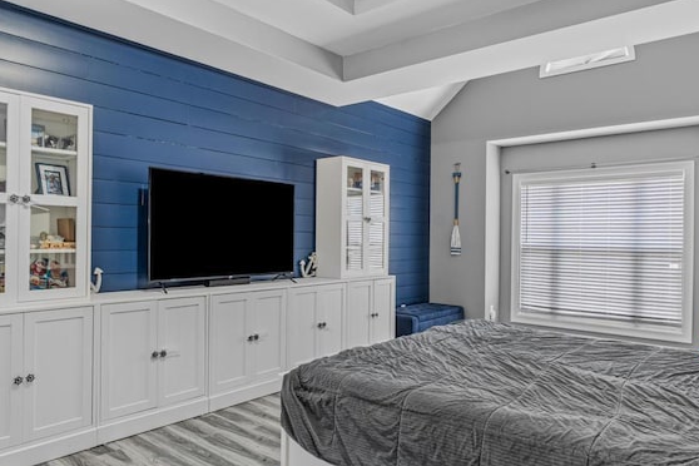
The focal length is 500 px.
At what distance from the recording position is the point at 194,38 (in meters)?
3.17

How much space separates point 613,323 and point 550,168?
66.4 inches

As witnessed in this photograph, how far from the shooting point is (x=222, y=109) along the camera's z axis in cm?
382

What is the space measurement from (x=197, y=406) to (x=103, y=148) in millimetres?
1804

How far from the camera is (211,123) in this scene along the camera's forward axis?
3744 millimetres

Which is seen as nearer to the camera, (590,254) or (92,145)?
(92,145)

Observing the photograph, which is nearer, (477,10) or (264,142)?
(477,10)

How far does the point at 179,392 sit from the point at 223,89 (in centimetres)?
226

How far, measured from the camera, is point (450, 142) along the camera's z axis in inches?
230

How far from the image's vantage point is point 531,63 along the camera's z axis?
3723 mm

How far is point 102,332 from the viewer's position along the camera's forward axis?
2.80 m

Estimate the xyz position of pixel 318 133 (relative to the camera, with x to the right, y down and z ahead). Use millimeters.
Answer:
(-294, -946, 4690)

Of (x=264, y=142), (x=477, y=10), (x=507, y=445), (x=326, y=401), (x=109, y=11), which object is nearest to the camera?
(x=507, y=445)

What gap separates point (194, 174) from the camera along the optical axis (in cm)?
341

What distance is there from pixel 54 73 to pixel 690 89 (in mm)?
4873

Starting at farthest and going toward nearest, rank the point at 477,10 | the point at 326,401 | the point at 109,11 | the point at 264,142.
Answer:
the point at 264,142
the point at 477,10
the point at 109,11
the point at 326,401

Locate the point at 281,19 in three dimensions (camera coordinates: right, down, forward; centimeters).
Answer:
(-47, -147, 339)

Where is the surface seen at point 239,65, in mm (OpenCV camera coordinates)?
(-819, -1248, 3663)

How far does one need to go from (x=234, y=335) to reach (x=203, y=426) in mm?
649

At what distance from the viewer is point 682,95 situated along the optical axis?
435cm

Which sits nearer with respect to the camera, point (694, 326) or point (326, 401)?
point (326, 401)

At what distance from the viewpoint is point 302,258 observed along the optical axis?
14.7ft

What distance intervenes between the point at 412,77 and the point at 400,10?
0.73 m
